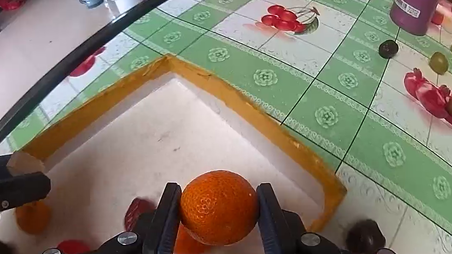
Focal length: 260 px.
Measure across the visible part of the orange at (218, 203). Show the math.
Real size ≈ 3.3 cm
Edges: (215, 170), (222, 245)
Size in pixels = √((222 - 215)² + (245 - 170)²) = 75 px
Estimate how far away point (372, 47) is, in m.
0.25
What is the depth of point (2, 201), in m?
0.10
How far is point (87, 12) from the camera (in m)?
1.95
